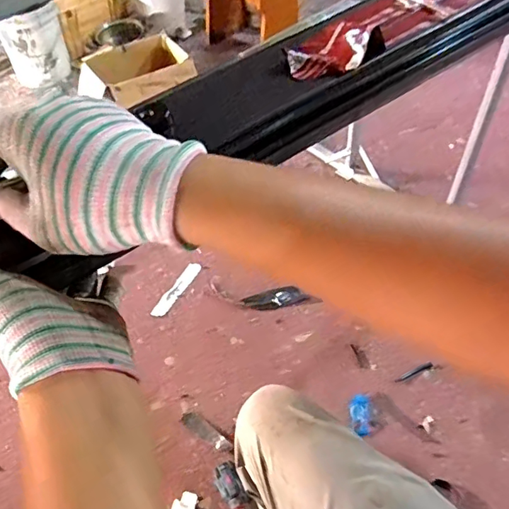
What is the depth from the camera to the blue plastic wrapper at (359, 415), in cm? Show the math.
Edge pixels: (358, 394), (364, 436)
True span across the line of sight: about 10.7 cm
Span in the image = sqrt((364 - 358)^2 + (436 - 394)^2) = 42 px
Focal length: about 500 px
Depth = focal length * true span / span in the image = 500 * 10.7 / 42 = 127.4 cm
